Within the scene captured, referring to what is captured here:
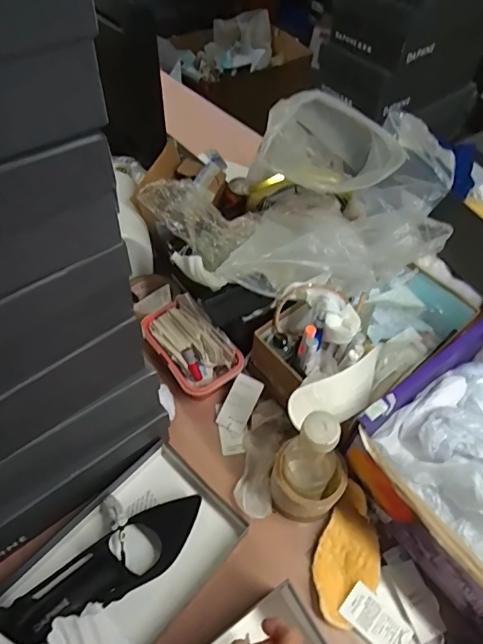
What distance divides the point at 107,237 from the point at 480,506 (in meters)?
0.47

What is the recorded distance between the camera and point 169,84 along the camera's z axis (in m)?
1.08

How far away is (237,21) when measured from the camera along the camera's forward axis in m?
2.00

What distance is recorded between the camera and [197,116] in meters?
1.17

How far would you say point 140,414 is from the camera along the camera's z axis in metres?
0.56

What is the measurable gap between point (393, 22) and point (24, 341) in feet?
2.42

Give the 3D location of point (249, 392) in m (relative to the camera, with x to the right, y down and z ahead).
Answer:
(0.011, 0.104, 0.669)

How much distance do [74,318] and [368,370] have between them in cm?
37.5

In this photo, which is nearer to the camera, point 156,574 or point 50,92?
point 50,92

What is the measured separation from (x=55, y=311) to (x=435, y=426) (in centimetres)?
44.0

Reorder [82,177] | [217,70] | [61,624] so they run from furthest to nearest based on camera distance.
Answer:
[217,70] > [61,624] > [82,177]

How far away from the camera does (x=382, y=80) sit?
0.77m

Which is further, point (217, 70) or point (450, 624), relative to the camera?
point (217, 70)

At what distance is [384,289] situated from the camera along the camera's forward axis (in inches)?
28.87

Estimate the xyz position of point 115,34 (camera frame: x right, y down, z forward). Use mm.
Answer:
(-177, -405, 641)

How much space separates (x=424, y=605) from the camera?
540mm

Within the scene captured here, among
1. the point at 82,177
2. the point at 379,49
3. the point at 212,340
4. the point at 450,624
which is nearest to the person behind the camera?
the point at 82,177

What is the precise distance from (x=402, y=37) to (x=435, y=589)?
79.7 centimetres

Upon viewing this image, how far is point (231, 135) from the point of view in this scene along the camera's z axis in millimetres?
1252

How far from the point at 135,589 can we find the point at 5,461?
8.19 inches

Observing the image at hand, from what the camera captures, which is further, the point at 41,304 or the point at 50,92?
the point at 41,304

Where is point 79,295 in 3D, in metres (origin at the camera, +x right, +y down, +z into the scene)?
(-0.129, -0.021, 0.362)

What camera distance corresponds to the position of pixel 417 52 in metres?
0.76
